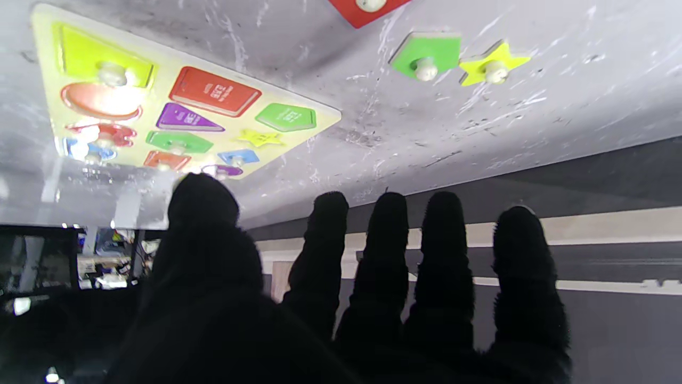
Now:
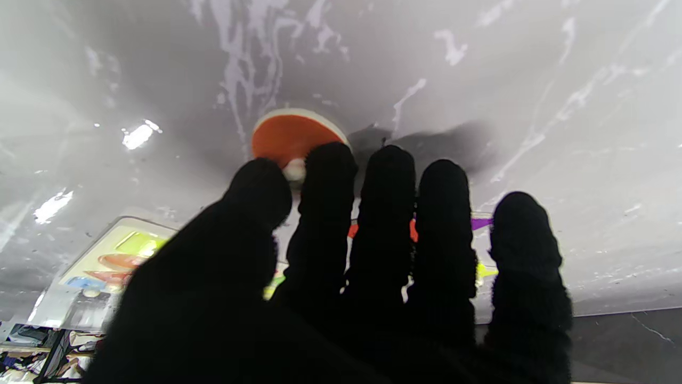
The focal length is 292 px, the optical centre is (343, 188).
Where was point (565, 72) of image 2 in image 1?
out of view
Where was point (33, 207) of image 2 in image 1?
out of view
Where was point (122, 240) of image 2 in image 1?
[58, 49]
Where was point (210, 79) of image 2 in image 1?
out of view
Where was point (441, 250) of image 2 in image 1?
moved
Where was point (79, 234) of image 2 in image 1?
[17, 59]
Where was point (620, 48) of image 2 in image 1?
out of view
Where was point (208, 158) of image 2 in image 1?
out of view
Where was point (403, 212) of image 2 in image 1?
moved
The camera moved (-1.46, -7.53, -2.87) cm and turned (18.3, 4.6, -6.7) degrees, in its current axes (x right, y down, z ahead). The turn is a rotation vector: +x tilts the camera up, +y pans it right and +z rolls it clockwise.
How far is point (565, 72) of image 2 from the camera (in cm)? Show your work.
Same point in image 1: out of view, so can't triangulate
Estimated depth: about 8.1 cm
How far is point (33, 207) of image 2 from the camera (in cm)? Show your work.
Same point in image 1: out of view, so can't triangulate
Estimated depth: about 16.2 cm
